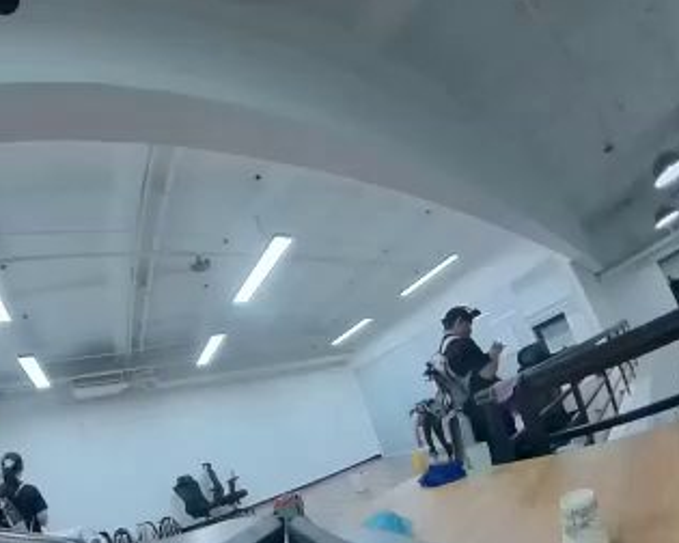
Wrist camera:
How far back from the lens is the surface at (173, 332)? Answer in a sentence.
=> The depth is 5.39 metres.
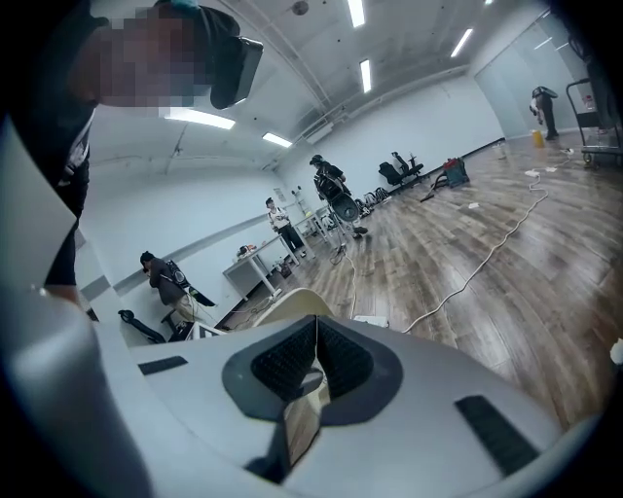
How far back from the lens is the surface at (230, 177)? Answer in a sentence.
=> The depth is 3.55 metres.
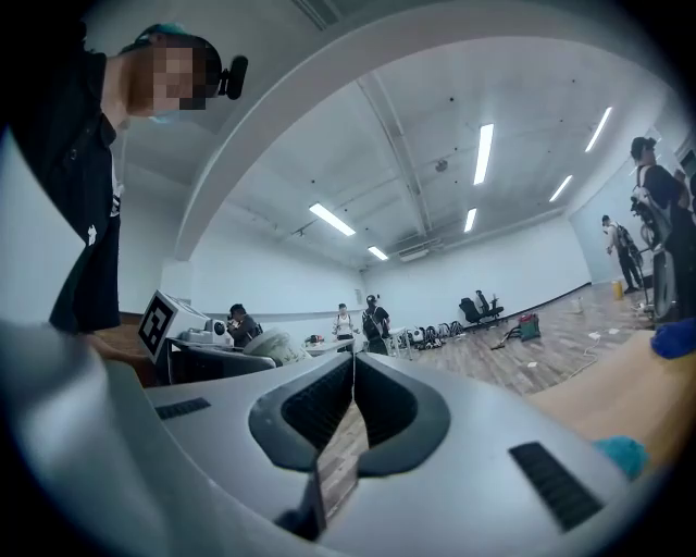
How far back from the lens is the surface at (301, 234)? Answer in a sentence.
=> The depth is 3.36 metres.
